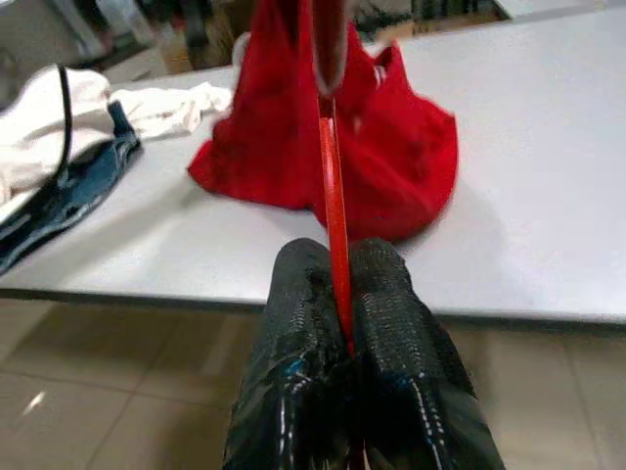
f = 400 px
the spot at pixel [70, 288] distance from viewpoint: 360 mm
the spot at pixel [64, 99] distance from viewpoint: 520 mm
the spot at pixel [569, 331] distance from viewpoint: 240 mm
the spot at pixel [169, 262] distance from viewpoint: 361 mm
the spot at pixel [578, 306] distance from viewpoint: 241 mm
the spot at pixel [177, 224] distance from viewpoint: 409 mm
